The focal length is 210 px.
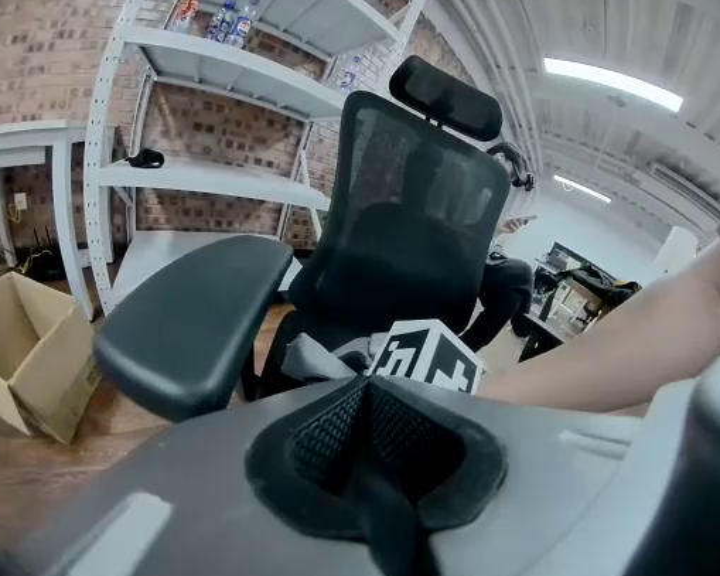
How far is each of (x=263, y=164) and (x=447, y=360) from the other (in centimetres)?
146.5

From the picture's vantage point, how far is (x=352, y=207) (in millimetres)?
438

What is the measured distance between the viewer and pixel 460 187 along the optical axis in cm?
49.7

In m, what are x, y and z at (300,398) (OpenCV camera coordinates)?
(-0.026, 0.049, 0.088)

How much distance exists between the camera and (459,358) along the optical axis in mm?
148

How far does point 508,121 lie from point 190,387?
4451 millimetres

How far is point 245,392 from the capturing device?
0.283m

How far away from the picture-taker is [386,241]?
0.469 meters

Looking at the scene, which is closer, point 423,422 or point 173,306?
point 423,422

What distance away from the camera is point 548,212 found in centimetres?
384.5

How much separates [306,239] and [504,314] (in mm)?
1487

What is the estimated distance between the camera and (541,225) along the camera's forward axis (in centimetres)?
402.0

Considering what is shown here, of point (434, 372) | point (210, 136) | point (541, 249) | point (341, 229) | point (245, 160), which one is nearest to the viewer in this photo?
point (434, 372)

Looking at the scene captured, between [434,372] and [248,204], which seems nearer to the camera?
[434,372]

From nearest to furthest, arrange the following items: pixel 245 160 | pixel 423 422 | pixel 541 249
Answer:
1. pixel 423 422
2. pixel 245 160
3. pixel 541 249

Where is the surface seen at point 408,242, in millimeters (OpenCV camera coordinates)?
(112, -105, 481)

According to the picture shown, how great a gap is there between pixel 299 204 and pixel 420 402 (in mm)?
896

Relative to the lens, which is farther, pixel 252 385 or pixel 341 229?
pixel 341 229

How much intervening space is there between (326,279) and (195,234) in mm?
1143

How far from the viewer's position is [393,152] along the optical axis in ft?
1.469

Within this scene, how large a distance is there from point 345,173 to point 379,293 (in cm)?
28.2

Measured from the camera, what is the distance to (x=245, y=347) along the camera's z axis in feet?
0.351

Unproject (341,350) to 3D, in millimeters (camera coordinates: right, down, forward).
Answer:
(-24, 80, 269)
